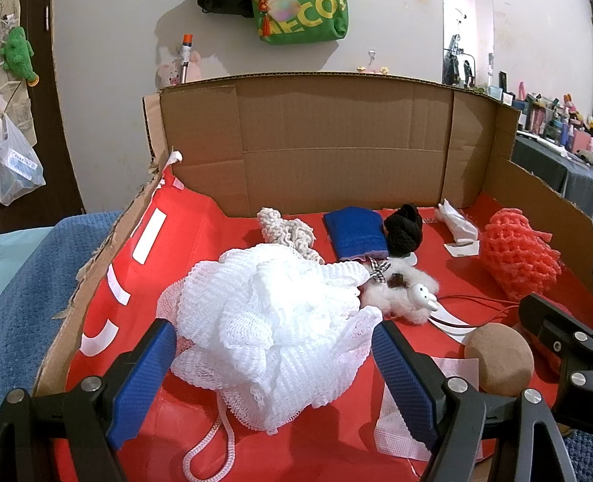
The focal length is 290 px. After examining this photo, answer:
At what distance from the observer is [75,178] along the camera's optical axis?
3.793 ft

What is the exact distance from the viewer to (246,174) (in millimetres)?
265

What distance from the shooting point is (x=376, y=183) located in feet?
0.937

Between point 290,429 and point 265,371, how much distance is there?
4.8 centimetres

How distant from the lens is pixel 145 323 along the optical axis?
0.144 m

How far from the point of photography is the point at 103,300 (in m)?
0.123

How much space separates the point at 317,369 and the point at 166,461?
8.2 cm

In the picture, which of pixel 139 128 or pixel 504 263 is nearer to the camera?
pixel 504 263

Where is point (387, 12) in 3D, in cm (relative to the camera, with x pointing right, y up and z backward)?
(38.3, 89.8, -86.0)

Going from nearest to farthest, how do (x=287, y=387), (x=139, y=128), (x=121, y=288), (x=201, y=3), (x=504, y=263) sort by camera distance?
(x=287, y=387) < (x=121, y=288) < (x=504, y=263) < (x=201, y=3) < (x=139, y=128)

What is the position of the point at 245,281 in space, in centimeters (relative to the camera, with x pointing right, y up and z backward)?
(-2.0, -1.6, -11.2)

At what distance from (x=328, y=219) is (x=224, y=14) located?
1057 millimetres

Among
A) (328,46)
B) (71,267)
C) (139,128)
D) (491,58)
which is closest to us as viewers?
(71,267)

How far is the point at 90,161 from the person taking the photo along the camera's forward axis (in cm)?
112.3

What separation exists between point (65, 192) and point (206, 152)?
132.6 centimetres

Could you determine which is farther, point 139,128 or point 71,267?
point 139,128

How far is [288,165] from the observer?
266 mm

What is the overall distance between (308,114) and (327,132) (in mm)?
24

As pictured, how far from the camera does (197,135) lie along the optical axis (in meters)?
0.238

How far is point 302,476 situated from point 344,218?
21.2cm

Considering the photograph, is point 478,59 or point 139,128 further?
point 478,59

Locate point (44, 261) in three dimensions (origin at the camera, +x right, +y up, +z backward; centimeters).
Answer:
(-25.9, -2.1, -22.0)

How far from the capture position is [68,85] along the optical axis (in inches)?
35.29
